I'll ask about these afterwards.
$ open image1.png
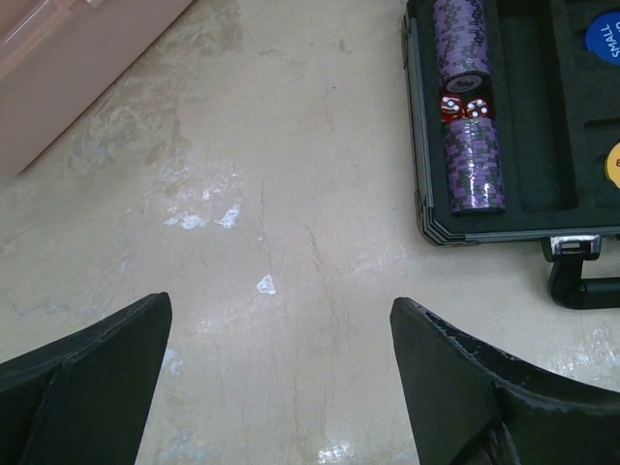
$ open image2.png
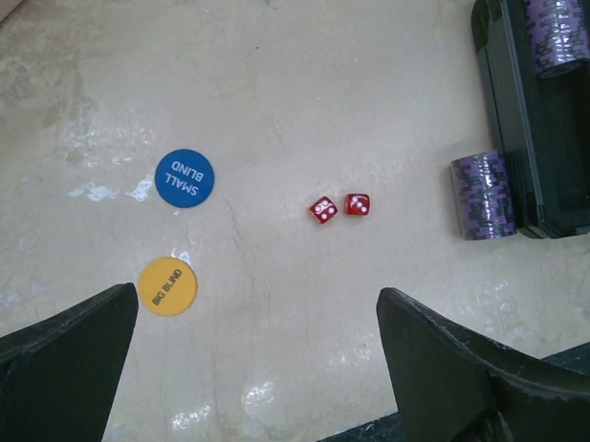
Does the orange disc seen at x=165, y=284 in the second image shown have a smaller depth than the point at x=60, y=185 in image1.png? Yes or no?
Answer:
yes
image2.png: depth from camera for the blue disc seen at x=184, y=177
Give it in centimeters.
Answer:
33.9
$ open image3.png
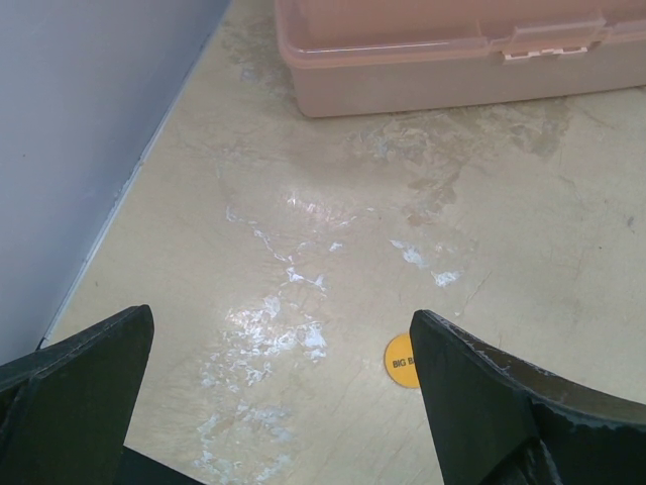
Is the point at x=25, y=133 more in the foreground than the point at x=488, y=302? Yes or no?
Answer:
yes
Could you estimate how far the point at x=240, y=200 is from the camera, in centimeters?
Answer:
43.6
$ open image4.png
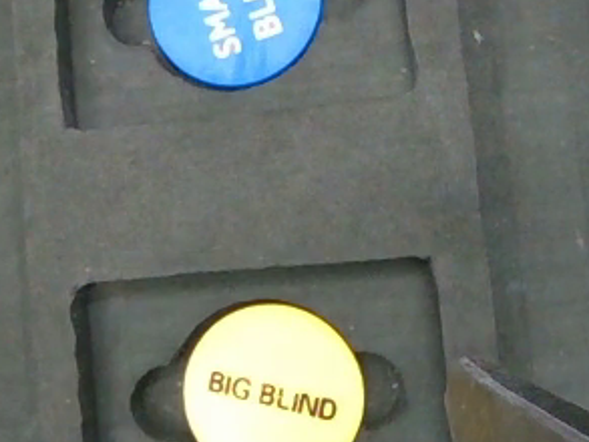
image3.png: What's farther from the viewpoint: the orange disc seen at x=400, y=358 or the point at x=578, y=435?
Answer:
orange disc seen at x=400, y=358
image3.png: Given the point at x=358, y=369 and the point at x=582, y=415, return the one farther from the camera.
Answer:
point at x=358, y=369
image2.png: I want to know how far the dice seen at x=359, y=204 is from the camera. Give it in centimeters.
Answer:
33.7
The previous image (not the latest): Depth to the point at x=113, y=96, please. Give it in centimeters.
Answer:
40.8
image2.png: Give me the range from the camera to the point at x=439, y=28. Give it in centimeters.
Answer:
36.5
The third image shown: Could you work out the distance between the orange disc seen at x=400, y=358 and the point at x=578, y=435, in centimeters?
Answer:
34.5
